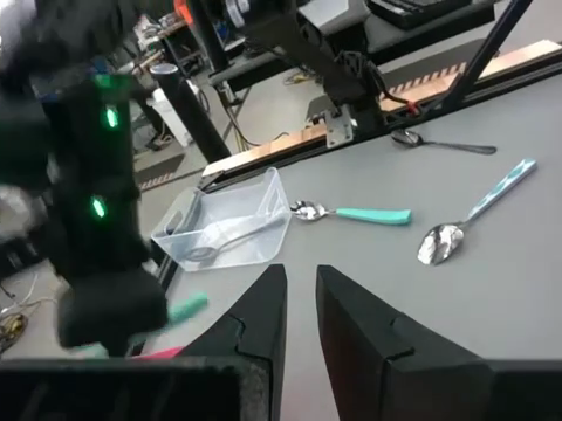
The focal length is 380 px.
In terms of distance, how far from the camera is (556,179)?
449 millimetres

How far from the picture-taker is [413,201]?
1.715 ft

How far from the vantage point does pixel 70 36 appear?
0.680 ft

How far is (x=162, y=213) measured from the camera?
9.973 feet

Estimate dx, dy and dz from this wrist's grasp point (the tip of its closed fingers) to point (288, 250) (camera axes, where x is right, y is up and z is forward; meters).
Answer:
(0.004, -0.038, 0.439)

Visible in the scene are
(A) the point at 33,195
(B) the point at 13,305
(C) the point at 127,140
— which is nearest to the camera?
(A) the point at 33,195

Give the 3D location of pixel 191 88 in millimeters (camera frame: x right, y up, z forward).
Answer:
(-472, 642, 1978)

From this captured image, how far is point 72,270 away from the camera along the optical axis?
0.811 feet

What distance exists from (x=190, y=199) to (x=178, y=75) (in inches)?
55.81

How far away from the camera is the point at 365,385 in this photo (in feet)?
0.225

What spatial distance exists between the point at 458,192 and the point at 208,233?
35.5cm

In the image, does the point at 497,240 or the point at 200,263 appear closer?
the point at 497,240

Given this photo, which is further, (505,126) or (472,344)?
(505,126)

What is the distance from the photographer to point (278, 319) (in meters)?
0.072

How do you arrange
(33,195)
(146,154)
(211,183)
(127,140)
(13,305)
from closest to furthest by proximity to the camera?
(33,195)
(127,140)
(211,183)
(13,305)
(146,154)

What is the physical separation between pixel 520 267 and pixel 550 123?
26.9 cm

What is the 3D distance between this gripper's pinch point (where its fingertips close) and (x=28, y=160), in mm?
178

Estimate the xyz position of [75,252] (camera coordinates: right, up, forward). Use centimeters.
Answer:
(-13.7, -2.8, 24.6)

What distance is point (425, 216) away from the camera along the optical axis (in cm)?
49.0

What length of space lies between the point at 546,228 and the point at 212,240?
1.428 ft

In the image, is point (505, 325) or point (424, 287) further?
point (424, 287)

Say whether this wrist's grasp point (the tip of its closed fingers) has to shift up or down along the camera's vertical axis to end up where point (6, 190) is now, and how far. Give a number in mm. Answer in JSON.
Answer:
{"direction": "up", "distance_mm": 31}

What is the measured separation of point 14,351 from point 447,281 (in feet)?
9.171

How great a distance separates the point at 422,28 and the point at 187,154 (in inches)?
124.50

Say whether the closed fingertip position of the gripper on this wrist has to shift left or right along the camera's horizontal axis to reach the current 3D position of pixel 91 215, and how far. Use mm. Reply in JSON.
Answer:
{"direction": "left", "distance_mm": 129}

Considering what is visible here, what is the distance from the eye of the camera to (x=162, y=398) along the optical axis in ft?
0.115

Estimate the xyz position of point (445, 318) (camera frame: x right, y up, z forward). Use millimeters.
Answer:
(158, -105, 369)
